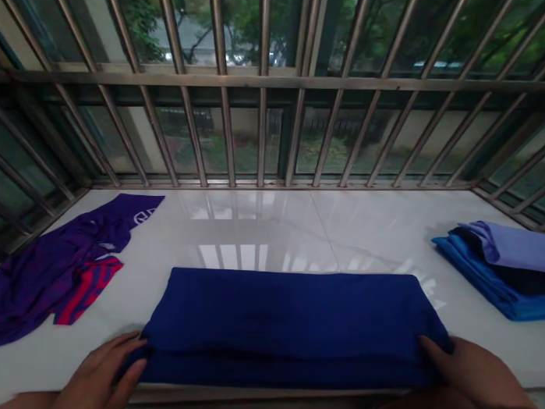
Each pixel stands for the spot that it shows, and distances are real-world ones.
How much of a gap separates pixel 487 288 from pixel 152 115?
38.23 inches

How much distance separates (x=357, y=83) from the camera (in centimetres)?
63.0

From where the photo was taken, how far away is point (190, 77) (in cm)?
58.7

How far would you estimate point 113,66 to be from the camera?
599 millimetres

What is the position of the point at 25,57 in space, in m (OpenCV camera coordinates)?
(-0.588, -0.457, 0.570)

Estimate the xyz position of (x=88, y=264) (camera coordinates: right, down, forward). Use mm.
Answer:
(-419, 181, 525)

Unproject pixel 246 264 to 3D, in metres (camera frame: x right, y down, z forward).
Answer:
(-0.154, 0.463, 1.374)

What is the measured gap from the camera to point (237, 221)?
1.074 metres

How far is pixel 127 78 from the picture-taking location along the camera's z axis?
57.9cm

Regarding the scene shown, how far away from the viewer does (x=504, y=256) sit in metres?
0.494

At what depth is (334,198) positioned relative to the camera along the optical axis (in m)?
0.981

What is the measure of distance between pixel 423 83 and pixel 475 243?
529 millimetres

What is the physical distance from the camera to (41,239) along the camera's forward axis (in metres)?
0.610

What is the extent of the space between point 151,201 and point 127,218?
4.80 inches

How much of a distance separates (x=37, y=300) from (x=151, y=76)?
0.689 metres

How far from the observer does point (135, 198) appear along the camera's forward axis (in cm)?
78.3
